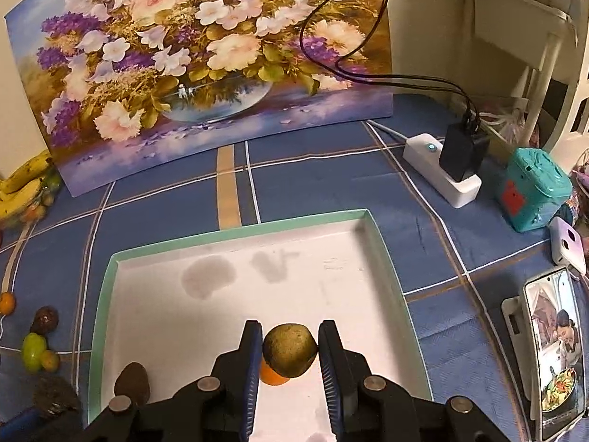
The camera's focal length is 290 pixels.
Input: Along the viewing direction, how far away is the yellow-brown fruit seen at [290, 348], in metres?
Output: 0.111 metres
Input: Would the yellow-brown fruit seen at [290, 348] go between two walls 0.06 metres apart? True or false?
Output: true
